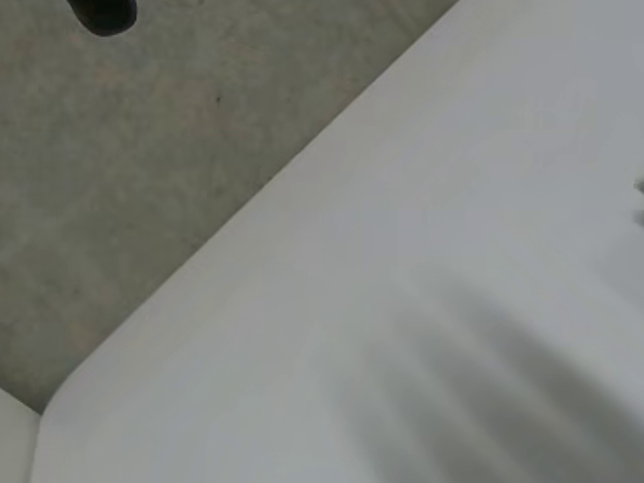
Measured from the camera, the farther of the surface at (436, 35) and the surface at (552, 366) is the surface at (436, 35).
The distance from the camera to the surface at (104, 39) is 0.658m.
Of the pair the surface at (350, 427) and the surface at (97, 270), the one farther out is the surface at (97, 270).
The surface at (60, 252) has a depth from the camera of 0.710m.
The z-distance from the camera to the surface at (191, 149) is 0.713m.
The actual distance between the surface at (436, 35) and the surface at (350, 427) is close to 0.482m.
